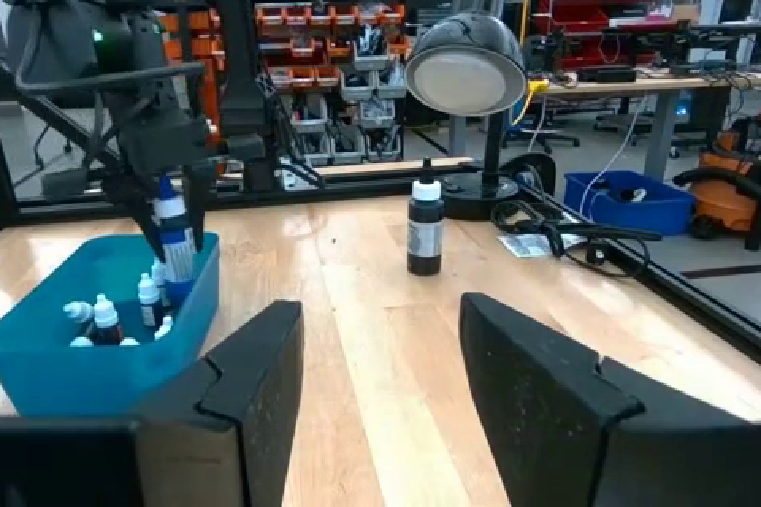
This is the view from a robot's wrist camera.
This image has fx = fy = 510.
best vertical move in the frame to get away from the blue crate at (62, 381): up
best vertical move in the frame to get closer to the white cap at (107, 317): down
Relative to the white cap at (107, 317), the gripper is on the right.
